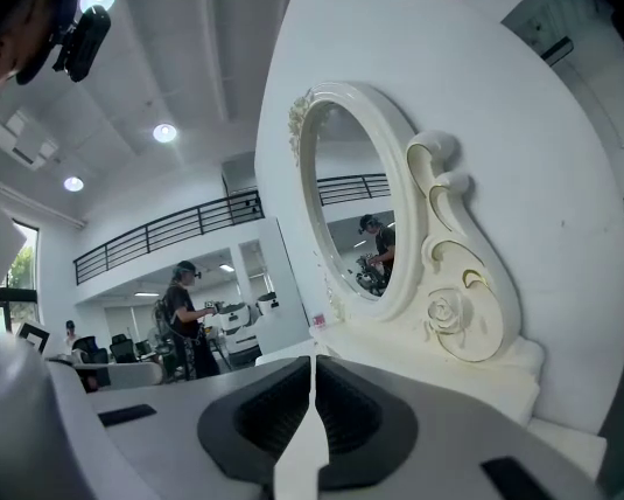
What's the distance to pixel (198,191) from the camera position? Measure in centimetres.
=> The distance from the camera to pixel (198,191) is 413.2cm.
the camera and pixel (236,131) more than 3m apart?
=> yes
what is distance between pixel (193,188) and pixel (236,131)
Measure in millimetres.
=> Straight-line distance, pixel (193,188) to pixel (236,131): 1906mm.
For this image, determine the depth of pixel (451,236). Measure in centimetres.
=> The camera sees pixel (451,236) at a depth of 19.1cm.
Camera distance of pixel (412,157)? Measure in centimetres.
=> The z-distance from the camera to pixel (412,157) is 20.9cm.
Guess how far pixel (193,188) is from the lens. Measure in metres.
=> In this image, the depth of pixel (193,188) is roughly 4.106m.
